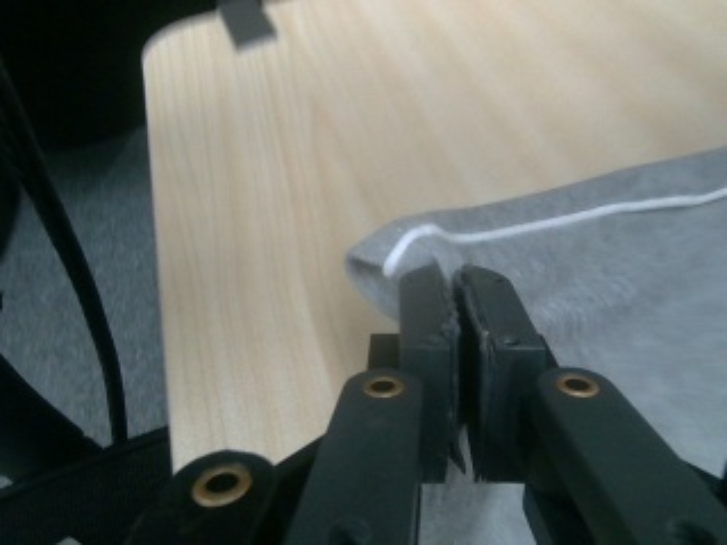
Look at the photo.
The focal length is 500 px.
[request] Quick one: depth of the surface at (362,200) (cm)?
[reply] 18.5 centimeters.
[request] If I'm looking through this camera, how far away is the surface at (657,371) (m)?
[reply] Looks like 0.136 meters.
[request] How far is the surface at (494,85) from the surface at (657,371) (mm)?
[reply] Somewhere around 137 millimeters.
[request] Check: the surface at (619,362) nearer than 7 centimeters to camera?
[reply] No.
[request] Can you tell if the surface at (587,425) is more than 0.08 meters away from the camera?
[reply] No.
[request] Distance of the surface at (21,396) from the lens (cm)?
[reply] The surface at (21,396) sits about 31.7 centimeters away.
